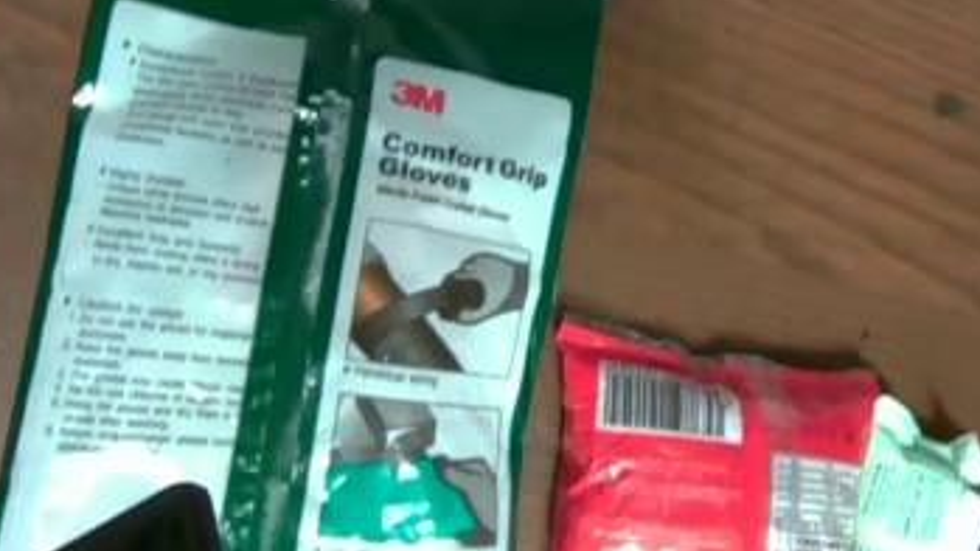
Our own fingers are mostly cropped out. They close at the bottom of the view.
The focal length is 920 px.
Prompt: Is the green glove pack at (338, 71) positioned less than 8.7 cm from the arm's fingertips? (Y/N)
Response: N

